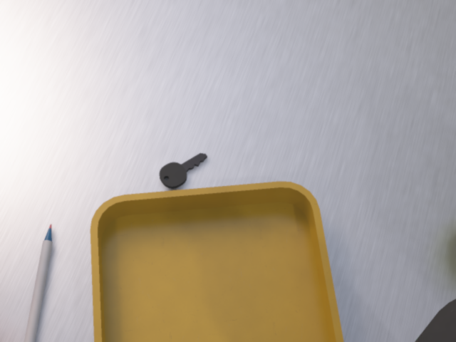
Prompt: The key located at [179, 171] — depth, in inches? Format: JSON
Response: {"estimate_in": 24.8}

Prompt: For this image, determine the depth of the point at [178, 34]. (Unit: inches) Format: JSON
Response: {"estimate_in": 27.5}

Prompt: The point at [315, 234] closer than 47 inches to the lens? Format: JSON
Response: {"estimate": true}

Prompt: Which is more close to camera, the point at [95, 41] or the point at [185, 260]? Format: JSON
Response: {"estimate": "point at [185, 260]"}

